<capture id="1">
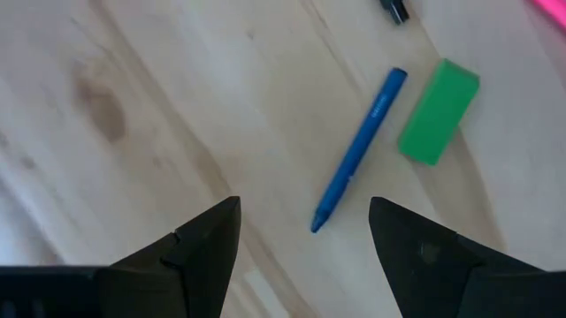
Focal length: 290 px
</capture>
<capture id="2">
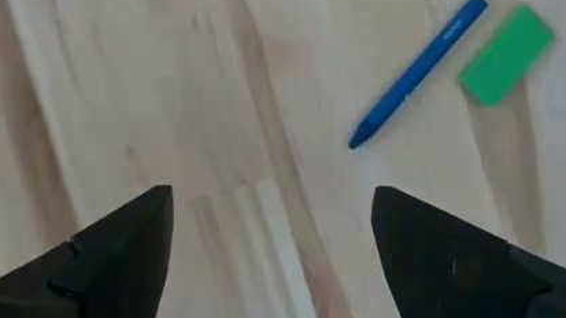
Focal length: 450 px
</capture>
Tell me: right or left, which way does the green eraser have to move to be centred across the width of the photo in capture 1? left
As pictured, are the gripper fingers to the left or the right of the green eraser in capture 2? left
